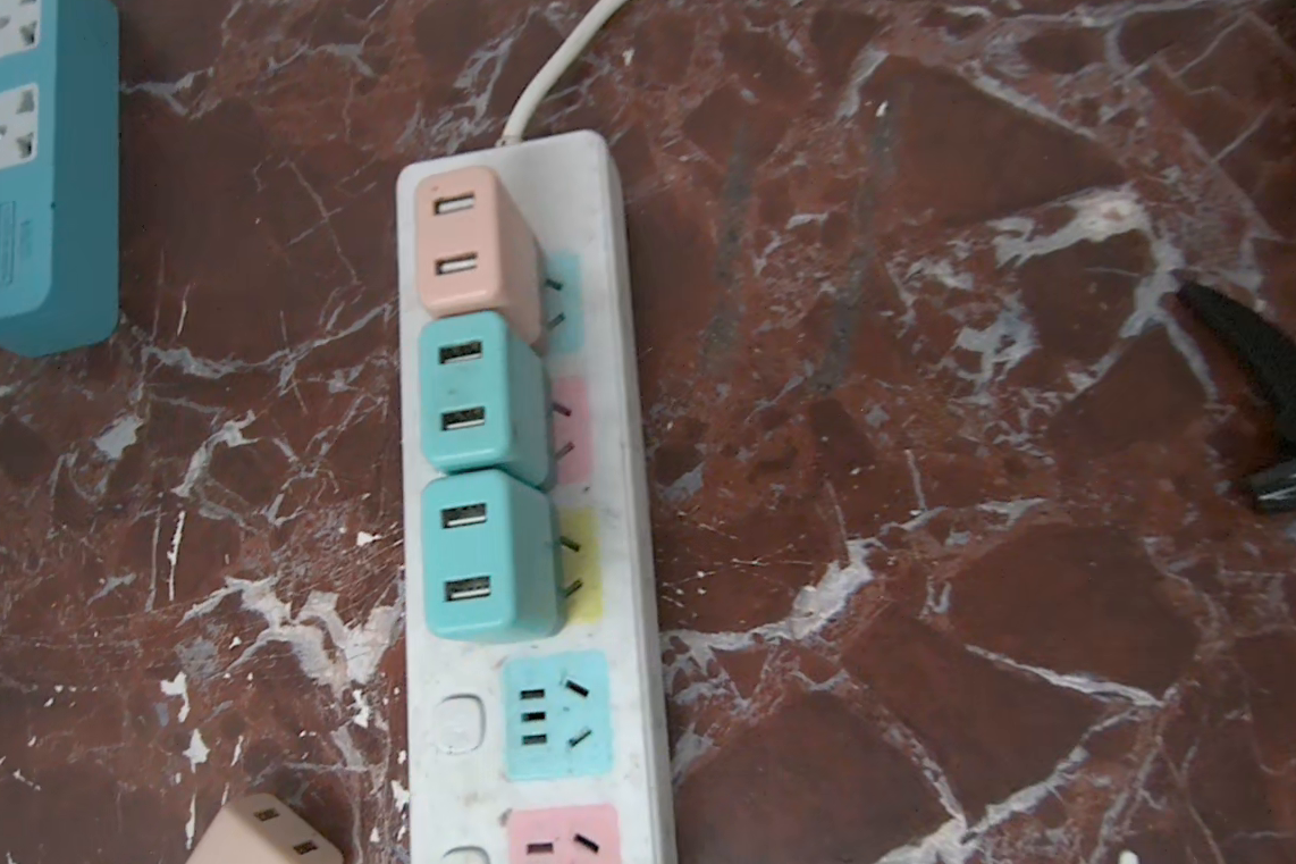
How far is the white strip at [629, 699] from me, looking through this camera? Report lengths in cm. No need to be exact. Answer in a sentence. Seen from the camera, the white strip at [629, 699] lies at a depth of 23 cm.
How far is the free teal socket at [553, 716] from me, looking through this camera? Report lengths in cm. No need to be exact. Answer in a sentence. Seen from the camera, the free teal socket at [553, 716] lies at a depth of 24 cm.
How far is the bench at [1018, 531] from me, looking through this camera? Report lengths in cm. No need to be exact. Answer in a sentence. Seen from the camera, the bench at [1018, 531] lies at a depth of 25 cm.
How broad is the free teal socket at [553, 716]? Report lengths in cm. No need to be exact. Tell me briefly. The free teal socket at [553, 716] measures 3 cm across.
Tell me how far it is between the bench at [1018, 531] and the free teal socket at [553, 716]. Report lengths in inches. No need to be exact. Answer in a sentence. The real-world distance between the bench at [1018, 531] and the free teal socket at [553, 716] is approximately 6 in.
